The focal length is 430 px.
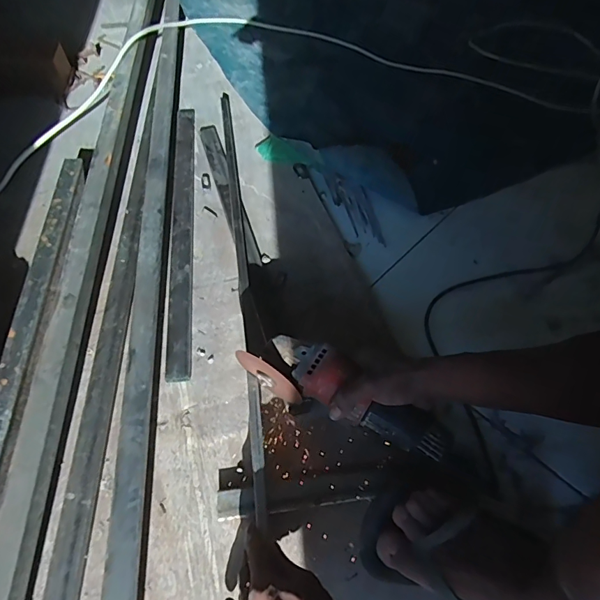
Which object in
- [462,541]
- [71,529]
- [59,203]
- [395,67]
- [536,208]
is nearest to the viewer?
[462,541]

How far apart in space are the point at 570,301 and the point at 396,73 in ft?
2.294

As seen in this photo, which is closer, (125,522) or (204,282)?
(125,522)

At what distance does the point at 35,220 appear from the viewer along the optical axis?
0.769 metres

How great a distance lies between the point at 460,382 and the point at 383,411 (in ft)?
0.301

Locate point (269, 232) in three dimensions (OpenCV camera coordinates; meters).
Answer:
(-0.054, -0.119, 0.760)

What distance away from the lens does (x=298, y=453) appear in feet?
1.790

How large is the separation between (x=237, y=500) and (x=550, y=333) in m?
0.526

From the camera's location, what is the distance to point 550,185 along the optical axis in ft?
2.935

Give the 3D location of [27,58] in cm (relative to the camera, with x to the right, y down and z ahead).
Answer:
(-59.0, -52.4, 93.0)

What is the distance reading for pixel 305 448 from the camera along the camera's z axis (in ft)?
1.795

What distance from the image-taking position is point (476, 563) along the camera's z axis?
43.2 centimetres

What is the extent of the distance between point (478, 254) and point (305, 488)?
50.4cm

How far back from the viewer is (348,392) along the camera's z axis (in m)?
0.479

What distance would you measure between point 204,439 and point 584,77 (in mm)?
1266

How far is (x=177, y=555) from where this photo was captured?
499 millimetres

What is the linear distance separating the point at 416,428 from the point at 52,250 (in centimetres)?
60.2

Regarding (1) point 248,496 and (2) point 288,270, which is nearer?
(1) point 248,496

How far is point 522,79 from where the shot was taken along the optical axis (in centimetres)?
112.3

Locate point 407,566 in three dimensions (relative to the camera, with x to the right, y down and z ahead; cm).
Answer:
(10.7, 26.6, 42.7)

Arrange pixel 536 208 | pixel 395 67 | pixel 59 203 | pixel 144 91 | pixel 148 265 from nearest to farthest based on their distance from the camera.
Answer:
1. pixel 148 265
2. pixel 59 203
3. pixel 536 208
4. pixel 144 91
5. pixel 395 67

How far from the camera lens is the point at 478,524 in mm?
458

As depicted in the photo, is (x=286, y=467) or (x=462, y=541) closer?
(x=462, y=541)
